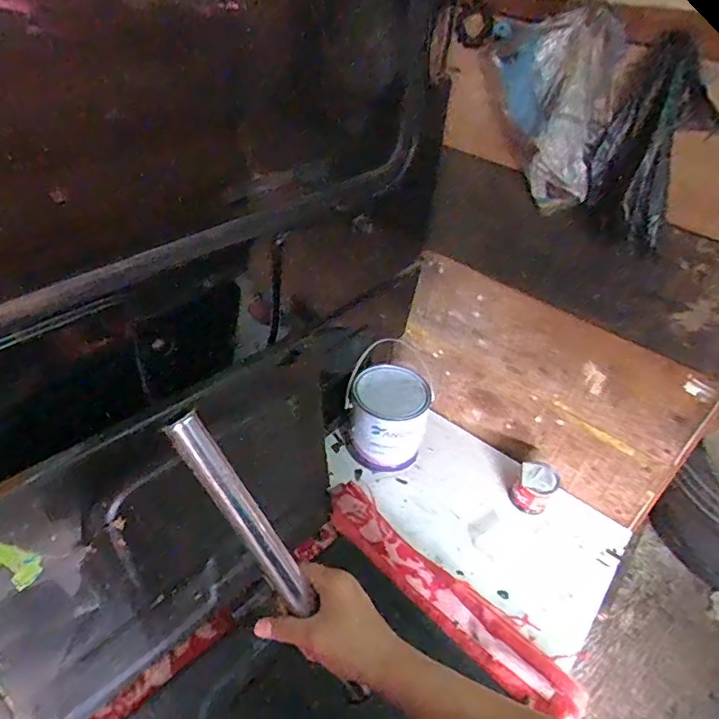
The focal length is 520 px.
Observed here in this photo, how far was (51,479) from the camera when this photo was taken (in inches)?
19.68

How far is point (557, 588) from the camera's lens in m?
0.847

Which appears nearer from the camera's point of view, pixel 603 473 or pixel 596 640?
pixel 603 473

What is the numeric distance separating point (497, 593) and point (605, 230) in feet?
1.881

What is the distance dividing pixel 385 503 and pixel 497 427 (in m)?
0.276

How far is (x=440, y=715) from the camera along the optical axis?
1.366 ft

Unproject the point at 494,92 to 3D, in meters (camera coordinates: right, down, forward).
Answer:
(0.189, -0.373, 0.738)

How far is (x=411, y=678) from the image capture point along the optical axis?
1.392 feet

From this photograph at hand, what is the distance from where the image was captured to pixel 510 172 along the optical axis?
0.782m

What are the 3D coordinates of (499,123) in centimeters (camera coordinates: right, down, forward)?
(19.8, -33.6, 75.0)

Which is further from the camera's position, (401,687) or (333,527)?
(333,527)

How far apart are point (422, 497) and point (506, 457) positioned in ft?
0.650

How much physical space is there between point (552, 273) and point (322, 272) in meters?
0.444

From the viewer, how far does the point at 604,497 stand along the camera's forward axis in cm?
95.4

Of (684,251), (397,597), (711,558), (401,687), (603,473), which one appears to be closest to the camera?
(401,687)

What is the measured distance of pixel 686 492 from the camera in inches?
56.43

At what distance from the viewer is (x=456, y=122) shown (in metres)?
0.831

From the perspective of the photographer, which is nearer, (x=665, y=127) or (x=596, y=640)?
(x=665, y=127)

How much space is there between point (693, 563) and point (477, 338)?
3.944 ft

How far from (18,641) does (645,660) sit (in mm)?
1469

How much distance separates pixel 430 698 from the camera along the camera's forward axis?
42.0 centimetres

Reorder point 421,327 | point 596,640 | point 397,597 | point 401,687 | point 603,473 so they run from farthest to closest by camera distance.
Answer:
point 596,640
point 421,327
point 603,473
point 397,597
point 401,687

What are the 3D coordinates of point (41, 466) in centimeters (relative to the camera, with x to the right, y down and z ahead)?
(-30.3, 10.2, 49.6)
